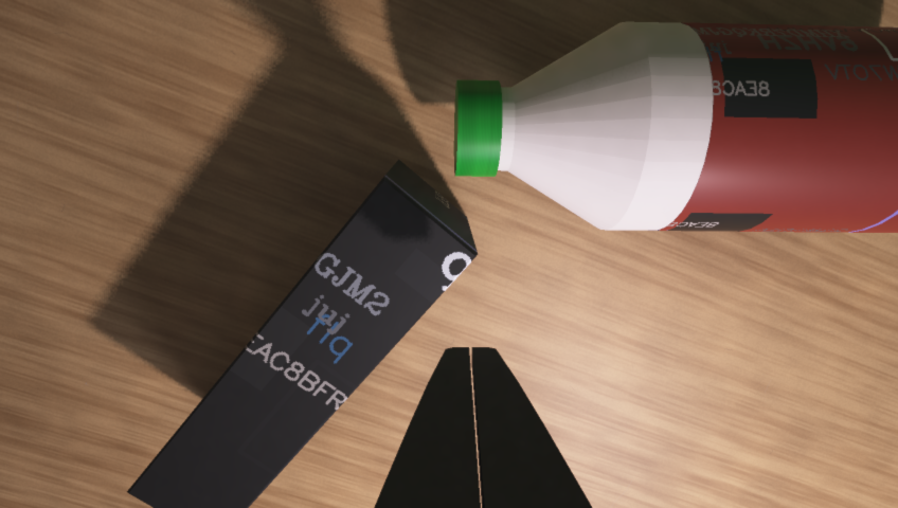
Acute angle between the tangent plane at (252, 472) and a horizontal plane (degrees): 0
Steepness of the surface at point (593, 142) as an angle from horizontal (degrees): 31
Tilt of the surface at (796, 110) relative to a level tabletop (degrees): 13
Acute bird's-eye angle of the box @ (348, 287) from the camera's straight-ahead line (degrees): 45
